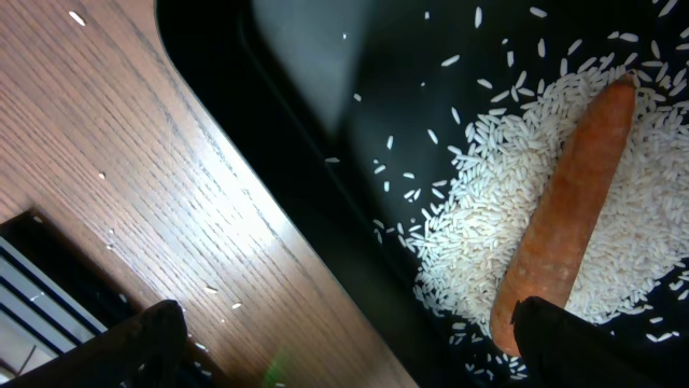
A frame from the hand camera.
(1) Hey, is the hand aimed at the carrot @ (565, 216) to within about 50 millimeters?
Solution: no
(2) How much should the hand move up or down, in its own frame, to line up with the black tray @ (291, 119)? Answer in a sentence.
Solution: The gripper's vertical error to the black tray @ (291, 119), expressed in its own frame, is 35 millimeters up.
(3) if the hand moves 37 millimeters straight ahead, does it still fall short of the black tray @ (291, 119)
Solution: yes
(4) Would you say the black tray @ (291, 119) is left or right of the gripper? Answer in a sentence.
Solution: Measured against the claw, the black tray @ (291, 119) lies left.
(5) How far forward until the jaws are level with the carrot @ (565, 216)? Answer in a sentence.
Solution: The forward offset of the carrot @ (565, 216) from the gripper's fingertips along the approach axis is 49 millimeters.
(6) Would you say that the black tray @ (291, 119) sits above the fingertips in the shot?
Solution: Yes.
